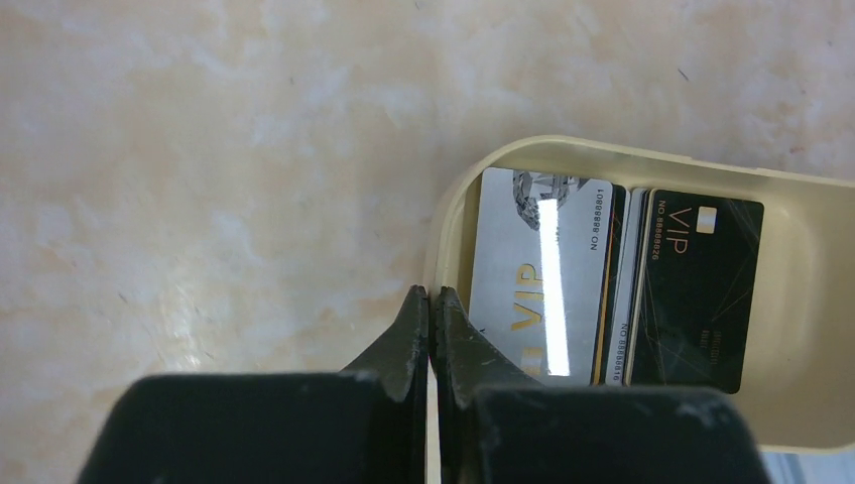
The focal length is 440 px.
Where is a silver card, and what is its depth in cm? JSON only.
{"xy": [544, 212], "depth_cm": 17.0}
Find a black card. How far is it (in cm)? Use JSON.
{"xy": [696, 279], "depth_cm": 18.3}
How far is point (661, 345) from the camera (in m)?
0.182
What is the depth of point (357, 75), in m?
0.183
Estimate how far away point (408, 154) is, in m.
0.187
